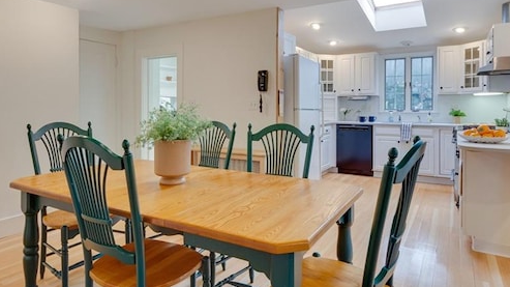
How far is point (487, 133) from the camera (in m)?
2.754
